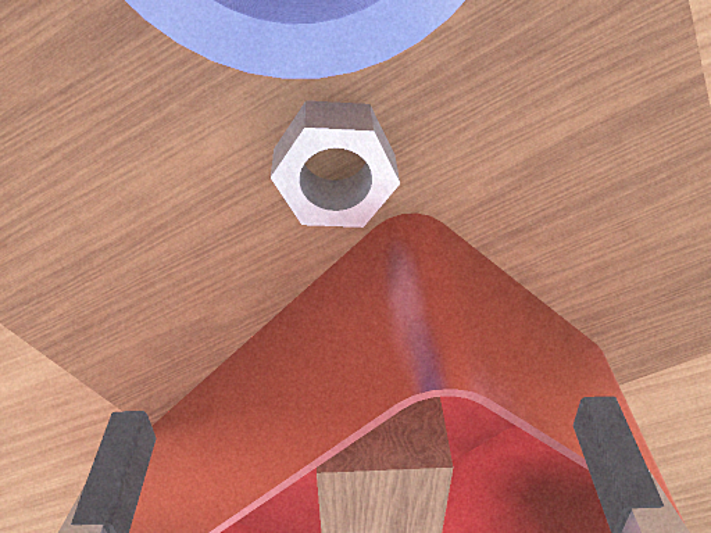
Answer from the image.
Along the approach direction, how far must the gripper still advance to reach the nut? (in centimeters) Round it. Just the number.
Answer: 11
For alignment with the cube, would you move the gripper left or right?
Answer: right
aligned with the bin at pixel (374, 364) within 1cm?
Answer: No.
